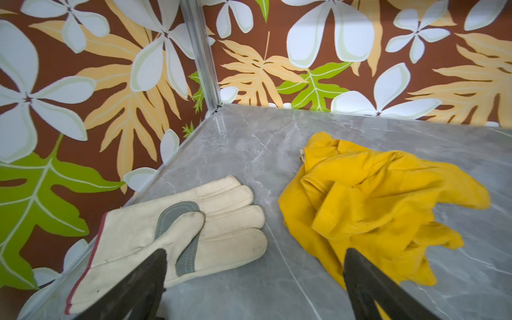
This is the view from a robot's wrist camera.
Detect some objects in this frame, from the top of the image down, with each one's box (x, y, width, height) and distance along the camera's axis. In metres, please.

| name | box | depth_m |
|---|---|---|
| yellow cloth | [279, 133, 211, 156] | 0.206 |
| white work glove | [66, 176, 201, 138] | 0.262 |

